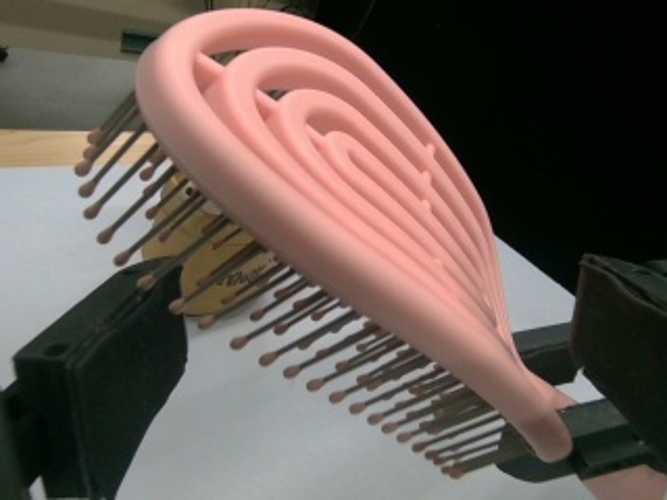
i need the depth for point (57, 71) 180.2 centimetres
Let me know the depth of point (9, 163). 36.5 centimetres
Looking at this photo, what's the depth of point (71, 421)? 6.1 centimetres
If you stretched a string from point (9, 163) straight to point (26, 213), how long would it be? 9.6 centimetres
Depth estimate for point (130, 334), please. 7.3 centimetres
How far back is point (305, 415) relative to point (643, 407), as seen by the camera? 18.3 centimetres
